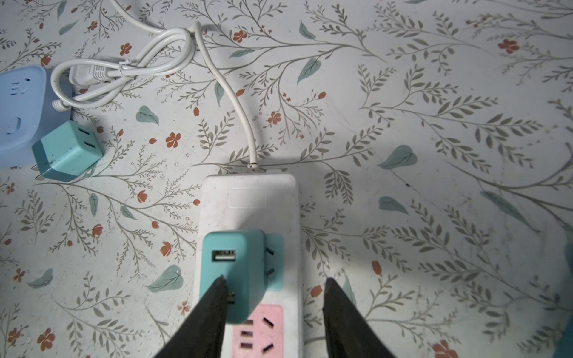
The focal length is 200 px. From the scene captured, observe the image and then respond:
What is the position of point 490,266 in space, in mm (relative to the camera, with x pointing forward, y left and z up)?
(147, -157, -63)

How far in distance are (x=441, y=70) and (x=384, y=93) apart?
0.055 metres

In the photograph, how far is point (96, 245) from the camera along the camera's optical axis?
0.637 ft

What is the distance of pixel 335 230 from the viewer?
0.549 feet

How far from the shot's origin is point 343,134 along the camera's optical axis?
0.609 feet

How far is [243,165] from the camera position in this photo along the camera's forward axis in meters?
0.192

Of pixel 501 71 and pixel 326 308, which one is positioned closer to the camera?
pixel 326 308

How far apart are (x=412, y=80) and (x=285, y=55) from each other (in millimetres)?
126

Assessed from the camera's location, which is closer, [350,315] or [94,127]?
[350,315]

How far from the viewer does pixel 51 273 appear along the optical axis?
19.4 cm

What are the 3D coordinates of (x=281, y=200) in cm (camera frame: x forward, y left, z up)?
(14.8, -0.4, -1.8)

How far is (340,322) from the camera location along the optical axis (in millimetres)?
74

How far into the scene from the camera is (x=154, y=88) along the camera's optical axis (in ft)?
0.749

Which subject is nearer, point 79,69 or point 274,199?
point 274,199

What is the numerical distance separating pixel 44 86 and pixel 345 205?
1.073ft

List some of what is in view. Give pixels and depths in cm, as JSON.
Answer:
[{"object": "teal plug", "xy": [232, 272], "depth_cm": 9.8}, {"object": "white power strip", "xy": [248, 201], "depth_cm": 15.2}]

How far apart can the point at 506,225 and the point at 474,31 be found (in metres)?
0.168

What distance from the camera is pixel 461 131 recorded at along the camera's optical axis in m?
0.171
